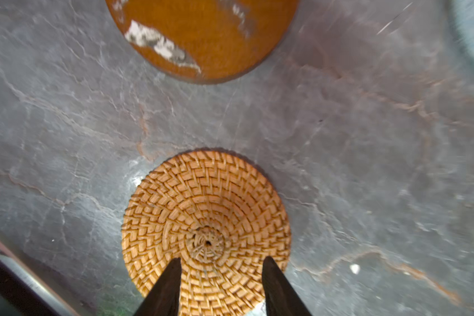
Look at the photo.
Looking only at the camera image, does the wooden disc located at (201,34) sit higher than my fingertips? Yes
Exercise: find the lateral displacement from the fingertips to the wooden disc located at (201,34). Left by 0.4 inches
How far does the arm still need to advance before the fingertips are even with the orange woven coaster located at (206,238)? ~1.1 inches
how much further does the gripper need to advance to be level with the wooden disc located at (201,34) ~2.4 inches
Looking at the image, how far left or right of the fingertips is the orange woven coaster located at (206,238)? Left by 0.3 inches
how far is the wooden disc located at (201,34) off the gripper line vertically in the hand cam Up by 3.9 inches
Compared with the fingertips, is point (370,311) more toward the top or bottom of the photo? Bottom
